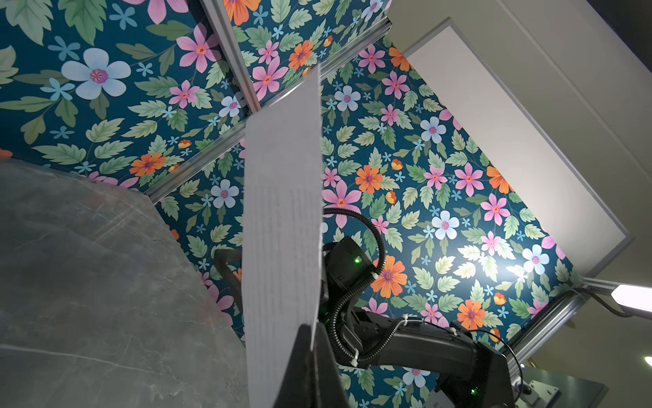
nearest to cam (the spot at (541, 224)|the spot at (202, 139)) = The spot at (202, 139).
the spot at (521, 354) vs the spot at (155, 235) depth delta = 5.2 inches.
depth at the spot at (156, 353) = 14.8 inches.
